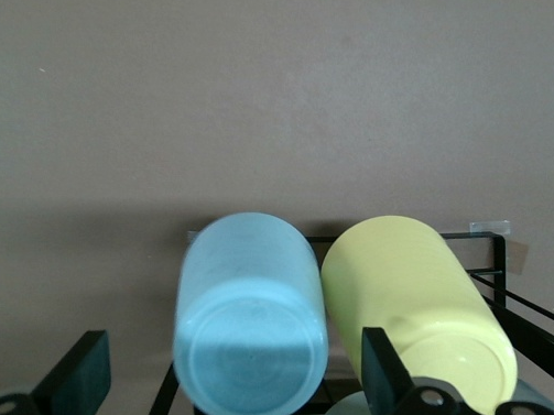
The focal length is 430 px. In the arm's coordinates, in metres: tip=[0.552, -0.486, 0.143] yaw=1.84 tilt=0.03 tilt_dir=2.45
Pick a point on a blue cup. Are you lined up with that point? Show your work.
Blue cup: at (250, 319)
Going straight down, the gripper lands at: (237, 336)
Gap right in the picture ≈ 0.005 m
Gap up in the picture ≈ 0.008 m
Picture right, in the arm's axes = (cos(yaw), sin(yaw)) = (cos(1.84), sin(1.84)) = (-0.266, 0.964)
Picture up, in the arm's axes = (-sin(yaw), cos(yaw)) = (-0.964, -0.266)
Move = gap right × picture right + gap up × picture up = 0.005 × (-0.266, 0.964) + 0.008 × (-0.964, -0.266) = (-0.009, 0.003) m
Target = tip + move = (0.552, -0.486) + (-0.009, 0.003) = (0.543, -0.483) m
Distance to move = √((-0.009)² + 0.003²) = 0.009 m
Lined up (within 0.02 m)? 0.009 < 0.02, so yes
